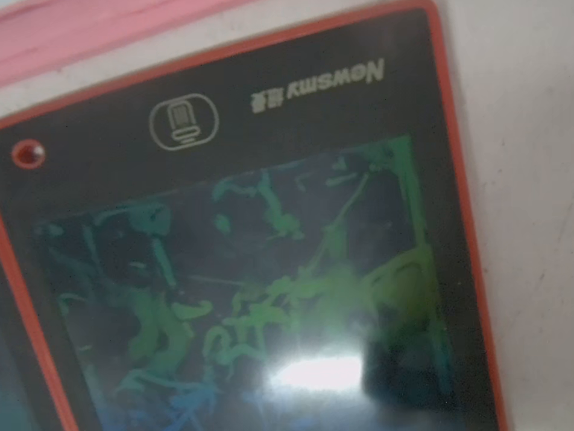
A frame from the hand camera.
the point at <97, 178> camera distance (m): 0.13
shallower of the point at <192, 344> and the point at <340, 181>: point at <340, 181>
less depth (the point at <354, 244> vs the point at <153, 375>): point at <354, 244>
